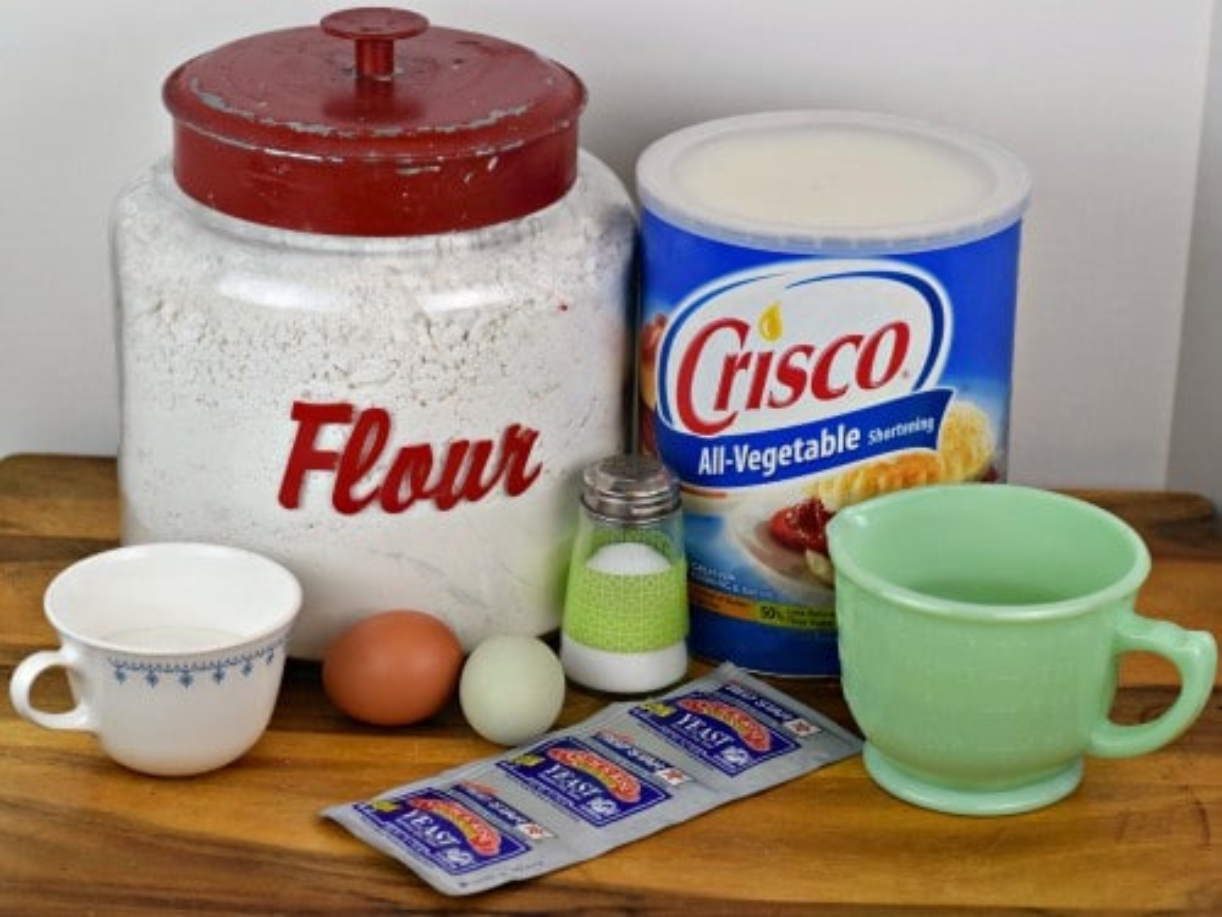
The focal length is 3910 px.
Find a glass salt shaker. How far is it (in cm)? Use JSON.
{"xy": [626, 580], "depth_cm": 136.2}
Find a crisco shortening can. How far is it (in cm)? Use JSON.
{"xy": [819, 346], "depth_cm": 133.5}
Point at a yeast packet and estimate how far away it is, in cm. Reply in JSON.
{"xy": [597, 781], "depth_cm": 131.1}
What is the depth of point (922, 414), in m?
1.351
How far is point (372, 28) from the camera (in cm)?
133.9
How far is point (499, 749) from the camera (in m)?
1.339
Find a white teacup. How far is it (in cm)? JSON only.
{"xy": [167, 654], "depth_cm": 127.5}
